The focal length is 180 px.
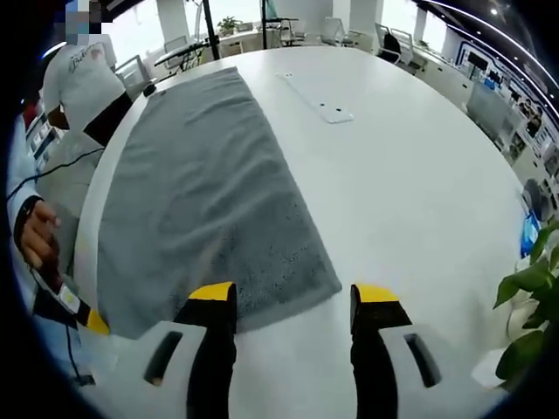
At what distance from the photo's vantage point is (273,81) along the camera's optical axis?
1.295ft

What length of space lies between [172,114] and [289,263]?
42.8cm

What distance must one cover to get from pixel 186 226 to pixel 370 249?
20.6cm

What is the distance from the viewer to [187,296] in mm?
150

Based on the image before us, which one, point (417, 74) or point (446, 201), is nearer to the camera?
point (446, 201)

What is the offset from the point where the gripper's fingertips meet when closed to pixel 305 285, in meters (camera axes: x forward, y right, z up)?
(0.029, 0.004, -0.020)

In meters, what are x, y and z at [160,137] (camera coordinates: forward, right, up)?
(0.295, -0.263, 0.137)

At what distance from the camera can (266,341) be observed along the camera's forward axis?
0.130 metres

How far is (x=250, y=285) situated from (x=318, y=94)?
37.5cm

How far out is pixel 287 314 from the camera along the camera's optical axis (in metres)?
0.143

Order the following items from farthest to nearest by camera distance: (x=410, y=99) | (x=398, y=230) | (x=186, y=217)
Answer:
(x=410, y=99), (x=186, y=217), (x=398, y=230)

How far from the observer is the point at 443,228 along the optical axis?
174 mm

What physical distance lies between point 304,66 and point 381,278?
0.598 metres

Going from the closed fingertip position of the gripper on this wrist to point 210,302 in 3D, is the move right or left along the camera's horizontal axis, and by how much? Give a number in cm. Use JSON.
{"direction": "left", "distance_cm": 5.0}

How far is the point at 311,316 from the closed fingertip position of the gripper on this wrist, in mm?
48

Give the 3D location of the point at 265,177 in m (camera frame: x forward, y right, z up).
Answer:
(0.224, -0.028, 0.032)

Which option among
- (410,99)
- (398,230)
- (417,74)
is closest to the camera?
(398,230)

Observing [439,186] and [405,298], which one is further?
[439,186]

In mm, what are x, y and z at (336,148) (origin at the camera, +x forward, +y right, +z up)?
(248, 69, 78)

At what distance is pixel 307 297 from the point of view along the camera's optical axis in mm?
151

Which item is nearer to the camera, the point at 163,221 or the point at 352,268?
the point at 352,268

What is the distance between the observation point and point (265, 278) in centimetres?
16.1

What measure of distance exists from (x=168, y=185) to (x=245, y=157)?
124 mm

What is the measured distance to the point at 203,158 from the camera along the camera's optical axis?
25.0 centimetres

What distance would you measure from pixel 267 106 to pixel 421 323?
0.410m

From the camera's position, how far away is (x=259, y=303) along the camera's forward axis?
0.489 feet

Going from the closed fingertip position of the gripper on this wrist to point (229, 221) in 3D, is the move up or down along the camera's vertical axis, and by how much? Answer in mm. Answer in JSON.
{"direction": "up", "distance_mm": 36}
